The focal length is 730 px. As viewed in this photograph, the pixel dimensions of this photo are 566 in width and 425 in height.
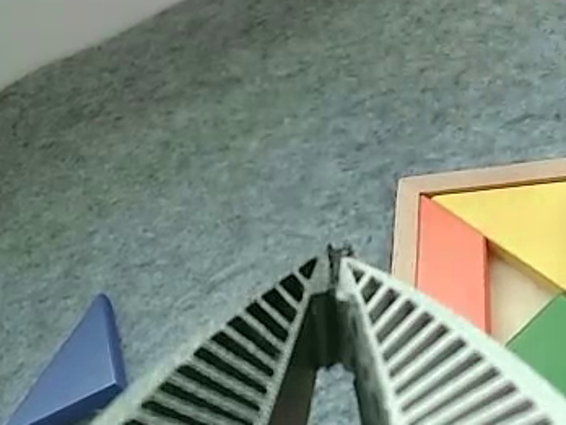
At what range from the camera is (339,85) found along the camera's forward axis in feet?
1.193

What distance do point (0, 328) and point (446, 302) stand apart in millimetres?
194

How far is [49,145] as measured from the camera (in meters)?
0.413

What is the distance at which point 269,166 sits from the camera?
1.120 feet

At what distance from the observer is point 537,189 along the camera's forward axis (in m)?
0.266

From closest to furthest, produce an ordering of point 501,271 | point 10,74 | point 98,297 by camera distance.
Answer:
point 501,271 < point 98,297 < point 10,74

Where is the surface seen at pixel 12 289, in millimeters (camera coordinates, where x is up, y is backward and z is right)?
(-33, -348, -119)

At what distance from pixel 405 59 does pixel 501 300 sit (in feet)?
0.503

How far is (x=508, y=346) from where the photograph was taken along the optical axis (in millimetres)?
232

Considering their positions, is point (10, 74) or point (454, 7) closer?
point (454, 7)

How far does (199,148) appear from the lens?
368 mm

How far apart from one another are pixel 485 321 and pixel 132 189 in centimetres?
19.2

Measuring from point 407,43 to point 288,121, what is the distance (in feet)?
0.245

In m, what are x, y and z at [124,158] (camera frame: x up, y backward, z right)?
(0.028, -0.383, -0.079)

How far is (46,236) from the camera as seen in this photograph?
0.364 meters

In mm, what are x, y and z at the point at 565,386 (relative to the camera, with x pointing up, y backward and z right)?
(-52, -216, 84)

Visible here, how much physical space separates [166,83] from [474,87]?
17.7 centimetres

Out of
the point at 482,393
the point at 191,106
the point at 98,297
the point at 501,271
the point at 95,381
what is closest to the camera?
the point at 482,393

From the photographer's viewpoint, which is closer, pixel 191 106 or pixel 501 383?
pixel 501 383

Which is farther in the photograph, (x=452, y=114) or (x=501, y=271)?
(x=452, y=114)

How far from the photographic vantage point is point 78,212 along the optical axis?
36.8 cm

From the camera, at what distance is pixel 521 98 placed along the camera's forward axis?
1.027 feet

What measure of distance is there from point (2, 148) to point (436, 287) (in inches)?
10.88
